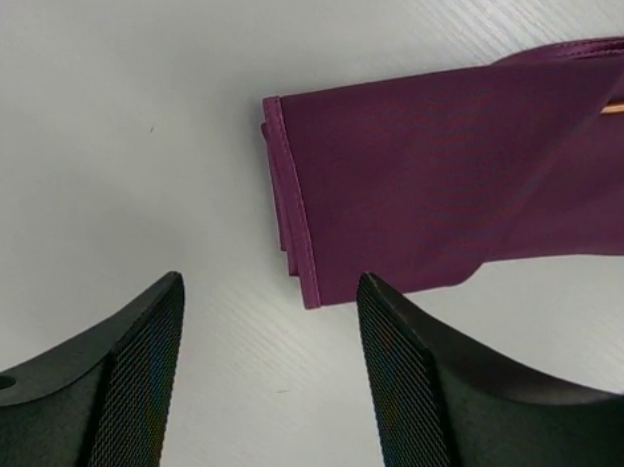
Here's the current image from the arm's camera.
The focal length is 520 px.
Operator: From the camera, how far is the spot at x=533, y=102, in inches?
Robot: Its depth is about 8.7 inches.
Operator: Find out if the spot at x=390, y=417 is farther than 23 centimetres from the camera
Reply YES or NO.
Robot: NO.
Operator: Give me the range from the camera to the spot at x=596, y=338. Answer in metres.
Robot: 0.276 metres or so.
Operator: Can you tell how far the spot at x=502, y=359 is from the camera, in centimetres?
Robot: Somewhere near 9.1 centimetres.
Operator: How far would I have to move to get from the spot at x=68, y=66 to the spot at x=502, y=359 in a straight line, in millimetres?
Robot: Roughly 237 millimetres.
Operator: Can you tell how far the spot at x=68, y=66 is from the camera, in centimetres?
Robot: About 24.2 centimetres.
